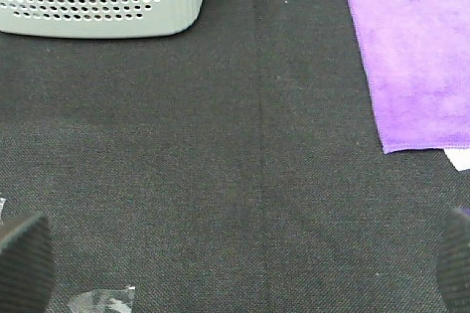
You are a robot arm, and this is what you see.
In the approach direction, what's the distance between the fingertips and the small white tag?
28.3 centimetres
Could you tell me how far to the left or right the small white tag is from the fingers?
right: 19.4 centimetres
